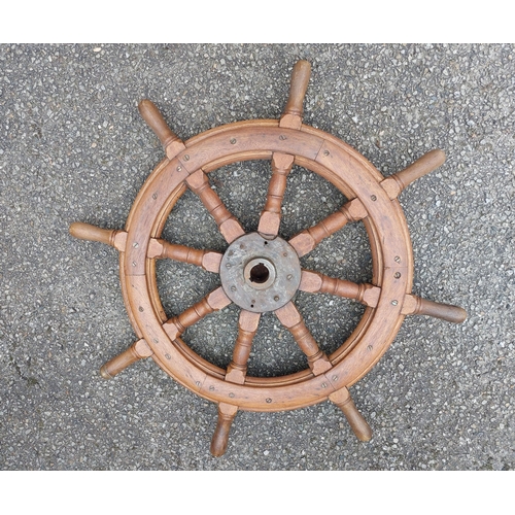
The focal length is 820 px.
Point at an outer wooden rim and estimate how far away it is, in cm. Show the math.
Position in the image: (318, 163)
Endpoints: (143, 185), (392, 338)
Apparent size = √((392 - 143)² + (338 - 185)²) = 292 px
Real size ≈ 62.2 cm
Depth = focal length × real size / apparent size = 820 × 62.2 / 292 = 174.7 cm
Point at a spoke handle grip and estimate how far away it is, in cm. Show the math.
Position in the image: (298, 88)
Endpoints: (293, 114), (304, 61)
Apparent size = √((304 - 293)² + (114 - 61)²) = 54 px
Real size ≈ 11.2 cm
Depth = focal length × real size / apparent size = 820 × 11.2 / 54 = 170.1 cm
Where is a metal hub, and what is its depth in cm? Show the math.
Position in the image: (260, 273)
Endpoints: (220, 263), (299, 283)
Apparent size = √((299 - 220)² + (283 - 263)²) = 81 px
Real size ≈ 17.1 cm
Depth = focal length × real size / apparent size = 820 × 17.1 / 81 = 173.1 cm
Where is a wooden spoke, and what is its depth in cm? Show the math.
Position in the image: (275, 195)
Endpoints: (267, 235), (283, 153)
Apparent size = √((283 - 267)² + (235 - 153)²) = 84 px
Real size ≈ 17.3 cm
Depth = focal length × real size / apparent size = 820 × 17.3 / 84 = 168.9 cm
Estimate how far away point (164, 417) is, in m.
2.000
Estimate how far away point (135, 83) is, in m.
1.898
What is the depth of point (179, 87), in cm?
189.0
